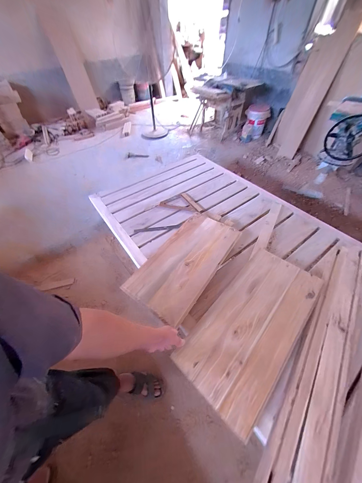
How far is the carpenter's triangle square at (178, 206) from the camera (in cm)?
120.8
